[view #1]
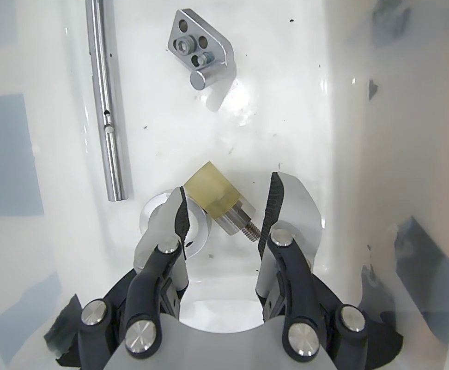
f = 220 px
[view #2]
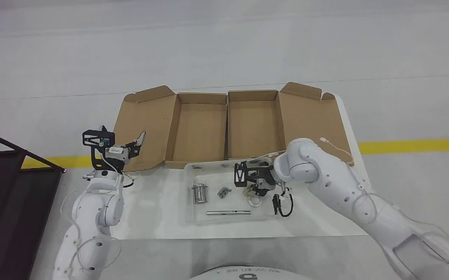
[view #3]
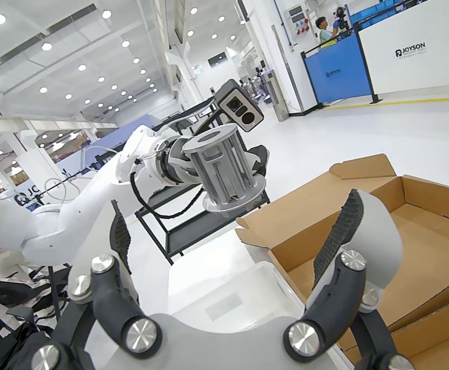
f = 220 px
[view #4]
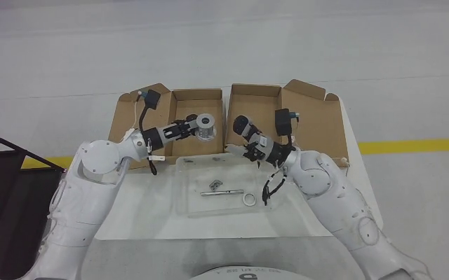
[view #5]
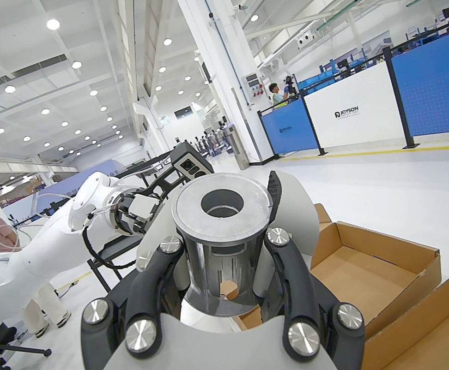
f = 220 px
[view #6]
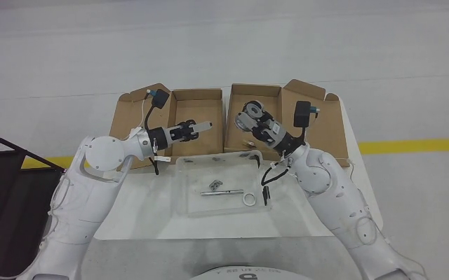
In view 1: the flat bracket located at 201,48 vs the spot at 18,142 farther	The spot at 18,142
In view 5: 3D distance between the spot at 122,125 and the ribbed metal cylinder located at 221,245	6.878 meters
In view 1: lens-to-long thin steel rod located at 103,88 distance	0.160 meters
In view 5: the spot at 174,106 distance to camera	5.989 meters
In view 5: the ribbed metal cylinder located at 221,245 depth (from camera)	0.087 meters
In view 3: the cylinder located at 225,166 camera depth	0.182 meters
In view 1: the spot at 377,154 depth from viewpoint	0.144 meters
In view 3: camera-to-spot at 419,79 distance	2.493 meters
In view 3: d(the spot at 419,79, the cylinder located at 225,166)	3.478 meters
